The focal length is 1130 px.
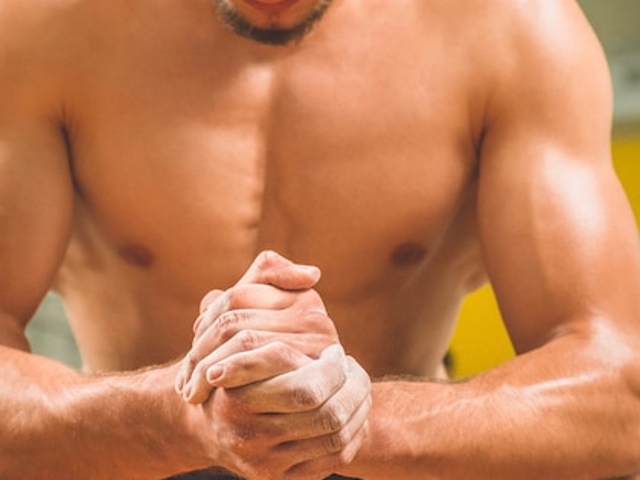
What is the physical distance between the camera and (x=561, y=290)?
1.14 meters

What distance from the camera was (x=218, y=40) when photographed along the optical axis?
1.26 m

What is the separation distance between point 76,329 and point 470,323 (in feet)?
13.2

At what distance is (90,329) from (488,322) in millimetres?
4047

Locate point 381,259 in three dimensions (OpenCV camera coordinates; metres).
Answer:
(0.07, 0.02, 1.26)

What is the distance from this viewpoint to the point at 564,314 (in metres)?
1.14

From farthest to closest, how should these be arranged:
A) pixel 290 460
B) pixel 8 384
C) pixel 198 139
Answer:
pixel 198 139 → pixel 8 384 → pixel 290 460

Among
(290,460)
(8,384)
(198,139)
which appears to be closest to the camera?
(290,460)

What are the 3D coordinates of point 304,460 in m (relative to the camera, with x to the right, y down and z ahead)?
(-0.01, 0.17, 0.87)

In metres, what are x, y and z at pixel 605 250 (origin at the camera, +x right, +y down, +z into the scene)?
(0.29, 0.01, 1.15)

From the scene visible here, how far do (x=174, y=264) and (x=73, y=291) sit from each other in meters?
0.19

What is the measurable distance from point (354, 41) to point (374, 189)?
17 cm

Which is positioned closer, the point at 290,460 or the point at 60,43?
the point at 290,460

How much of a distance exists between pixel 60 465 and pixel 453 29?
63cm

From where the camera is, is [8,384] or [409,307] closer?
[8,384]

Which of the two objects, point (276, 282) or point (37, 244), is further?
point (37, 244)

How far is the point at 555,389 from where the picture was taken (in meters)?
1.05

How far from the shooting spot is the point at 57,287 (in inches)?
53.9

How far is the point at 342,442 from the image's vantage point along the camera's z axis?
86 cm

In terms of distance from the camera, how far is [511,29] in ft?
4.07

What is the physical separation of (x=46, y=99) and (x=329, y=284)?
14.5 inches

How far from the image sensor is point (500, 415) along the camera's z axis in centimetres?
103

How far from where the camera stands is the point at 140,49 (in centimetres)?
125
